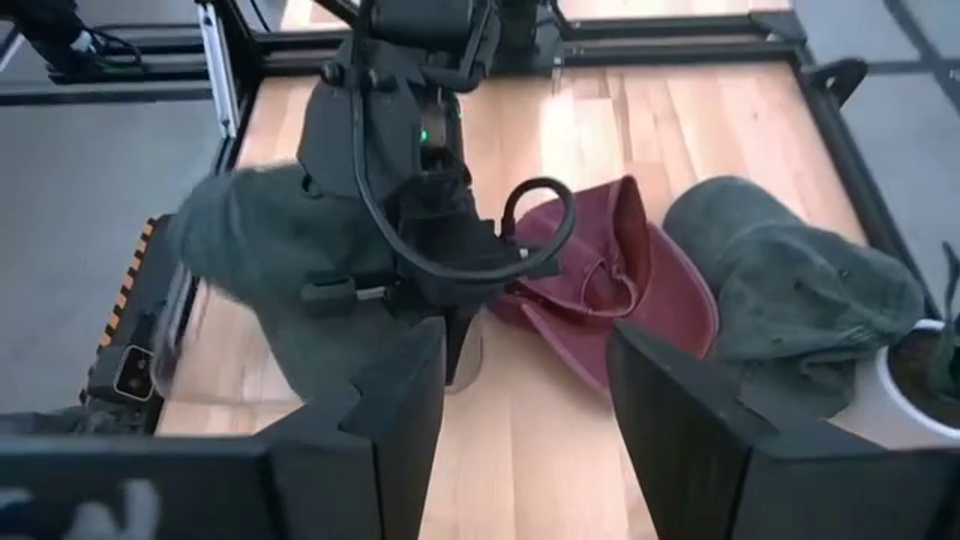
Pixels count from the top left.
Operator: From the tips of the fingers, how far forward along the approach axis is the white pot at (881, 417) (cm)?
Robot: 22.3 cm ahead.
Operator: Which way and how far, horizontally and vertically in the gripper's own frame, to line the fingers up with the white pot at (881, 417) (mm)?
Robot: Go 312 mm to the right and 191 mm down.
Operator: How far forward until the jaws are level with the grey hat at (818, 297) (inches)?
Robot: Something like 10.8 in.
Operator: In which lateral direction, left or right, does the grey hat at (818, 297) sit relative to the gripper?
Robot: Looks like right.
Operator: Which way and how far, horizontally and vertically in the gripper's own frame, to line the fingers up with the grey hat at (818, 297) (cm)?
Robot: The in-plane displacement from the gripper axis to the grey hat at (818, 297) amounts to 27.5 cm to the right and 11.0 cm down.
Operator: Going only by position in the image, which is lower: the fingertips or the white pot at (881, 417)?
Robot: The white pot at (881, 417) is lower in the image.
